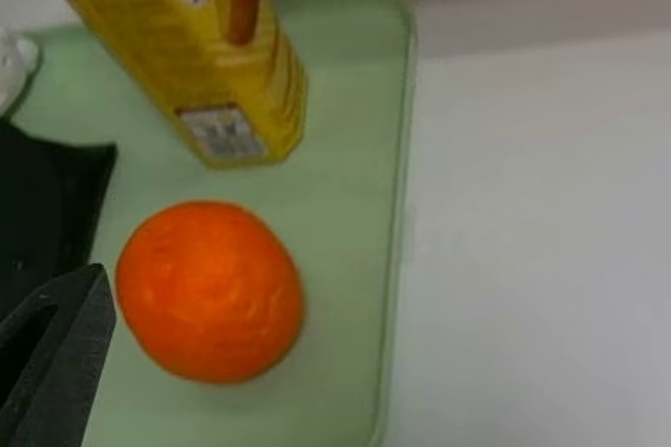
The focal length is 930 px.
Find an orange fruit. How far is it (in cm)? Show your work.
Pixel: (210, 282)
Opposite edges: (157, 214), (262, 371)
Span in the image = √((262 - 157)² + (371 - 214)²) = 189 px
Physical span ≈ 7.5 cm
Depth = focal length · physical span / span in the image = 930 · 7.5 / 189 = 36.9 cm
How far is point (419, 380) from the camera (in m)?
0.39
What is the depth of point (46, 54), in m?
0.52
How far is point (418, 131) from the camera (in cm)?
44.1
